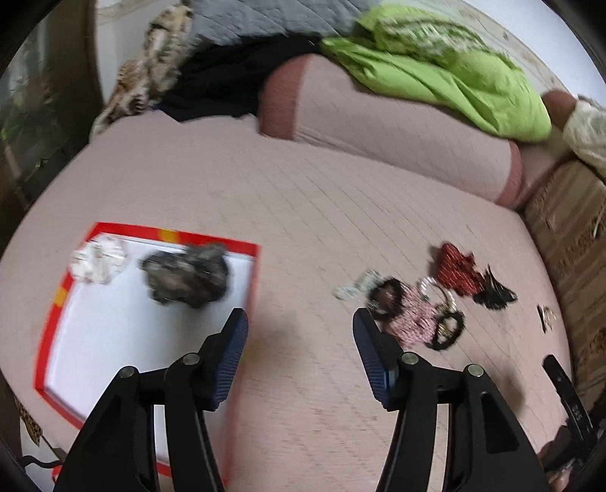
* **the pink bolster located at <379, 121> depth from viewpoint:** 46 cm
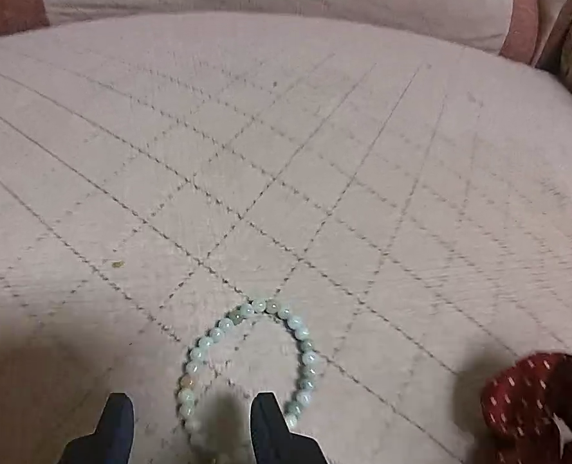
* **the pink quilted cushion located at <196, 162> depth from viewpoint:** 21 cm
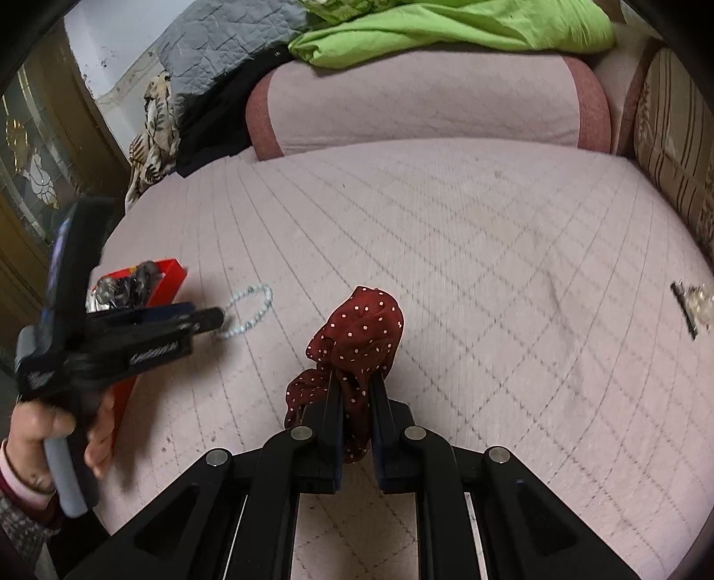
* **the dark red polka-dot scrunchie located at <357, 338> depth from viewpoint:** 11 cm
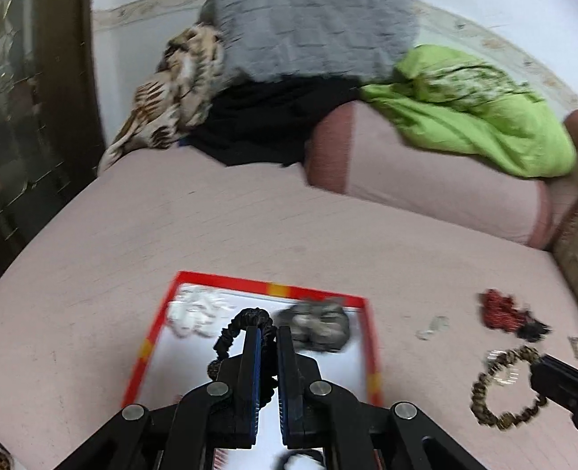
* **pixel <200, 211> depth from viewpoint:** 52 cm
